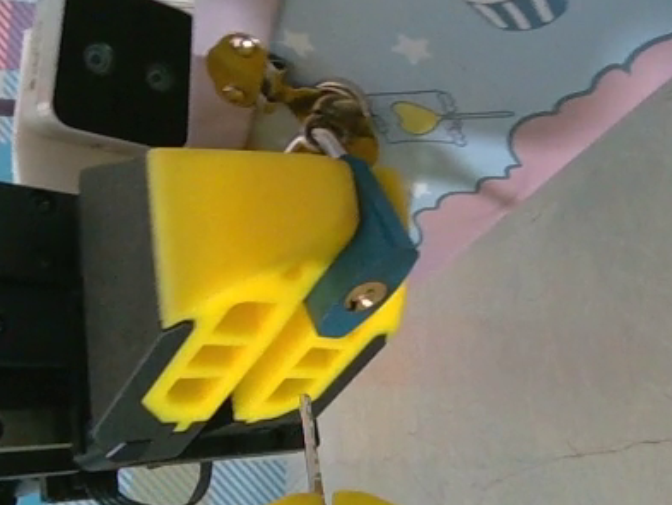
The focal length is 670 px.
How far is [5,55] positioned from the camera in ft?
2.55

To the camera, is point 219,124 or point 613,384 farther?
point 613,384

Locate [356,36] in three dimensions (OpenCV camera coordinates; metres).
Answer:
(0.003, -0.036, 0.115)

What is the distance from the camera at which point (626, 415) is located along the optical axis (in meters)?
0.18

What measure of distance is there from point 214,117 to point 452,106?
2.12 inches

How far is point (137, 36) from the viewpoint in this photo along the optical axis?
0.19 metres

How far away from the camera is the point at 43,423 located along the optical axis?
15.1 centimetres

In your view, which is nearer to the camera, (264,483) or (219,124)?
(219,124)

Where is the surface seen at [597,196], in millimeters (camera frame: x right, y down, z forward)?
(78, -17, 202)

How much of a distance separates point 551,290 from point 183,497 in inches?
24.58

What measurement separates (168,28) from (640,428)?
16.9 centimetres

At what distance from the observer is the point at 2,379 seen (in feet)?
0.49

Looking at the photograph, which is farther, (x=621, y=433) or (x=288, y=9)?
(x=621, y=433)

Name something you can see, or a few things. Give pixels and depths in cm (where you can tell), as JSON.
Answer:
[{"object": "keyhole", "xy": [368, 297], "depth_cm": 12.2}, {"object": "cartoon tin", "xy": [548, 52], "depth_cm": 10.3}, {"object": "key", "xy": [312, 454]}, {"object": "padlock", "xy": [368, 243], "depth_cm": 11.5}]

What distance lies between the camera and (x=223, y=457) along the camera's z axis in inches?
6.66

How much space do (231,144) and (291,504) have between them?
90 mm

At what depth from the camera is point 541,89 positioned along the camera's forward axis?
0.358ft

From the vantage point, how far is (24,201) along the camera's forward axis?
159 millimetres
